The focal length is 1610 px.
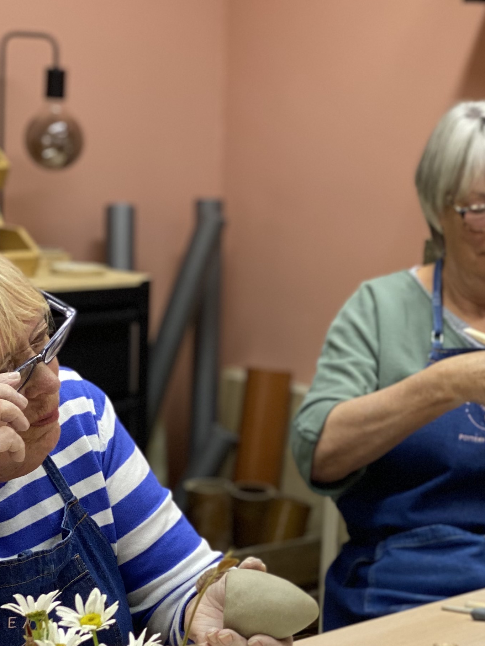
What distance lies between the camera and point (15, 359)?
1792 millimetres

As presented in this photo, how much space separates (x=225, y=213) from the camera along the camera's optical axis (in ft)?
17.4

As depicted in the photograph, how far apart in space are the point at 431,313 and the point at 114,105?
237 cm

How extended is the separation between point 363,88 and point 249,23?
20.8 inches

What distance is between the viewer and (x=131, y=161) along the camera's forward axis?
5024 mm

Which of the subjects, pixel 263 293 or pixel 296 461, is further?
pixel 263 293

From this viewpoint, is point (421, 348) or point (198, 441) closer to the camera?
point (421, 348)

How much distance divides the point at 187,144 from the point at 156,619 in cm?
332

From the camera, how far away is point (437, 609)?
7.07ft

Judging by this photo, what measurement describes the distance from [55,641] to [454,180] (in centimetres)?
173

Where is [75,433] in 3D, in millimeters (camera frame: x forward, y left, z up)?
(1953, 201, -134)

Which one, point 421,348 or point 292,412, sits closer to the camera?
point 421,348

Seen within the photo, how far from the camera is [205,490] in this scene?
480 centimetres

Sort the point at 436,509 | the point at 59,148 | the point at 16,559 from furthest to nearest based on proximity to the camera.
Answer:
1. the point at 59,148
2. the point at 436,509
3. the point at 16,559

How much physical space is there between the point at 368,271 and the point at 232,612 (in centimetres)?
313

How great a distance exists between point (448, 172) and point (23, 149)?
2253mm

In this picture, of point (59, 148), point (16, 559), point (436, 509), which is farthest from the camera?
point (59, 148)

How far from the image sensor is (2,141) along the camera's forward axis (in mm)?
4642

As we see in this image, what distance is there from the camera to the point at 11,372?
5.75ft

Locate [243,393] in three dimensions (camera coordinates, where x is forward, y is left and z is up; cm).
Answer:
(516, 0, -23)

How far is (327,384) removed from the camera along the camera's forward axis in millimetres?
2689

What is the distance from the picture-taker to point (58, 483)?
1911 mm

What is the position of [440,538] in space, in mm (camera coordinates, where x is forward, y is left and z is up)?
(2594, -321, -350)
